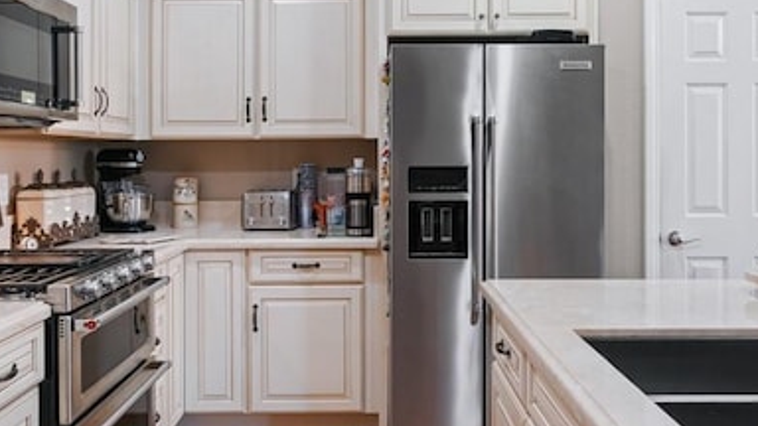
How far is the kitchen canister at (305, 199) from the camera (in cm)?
386.1
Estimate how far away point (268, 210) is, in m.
3.787
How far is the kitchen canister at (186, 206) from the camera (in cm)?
388.5
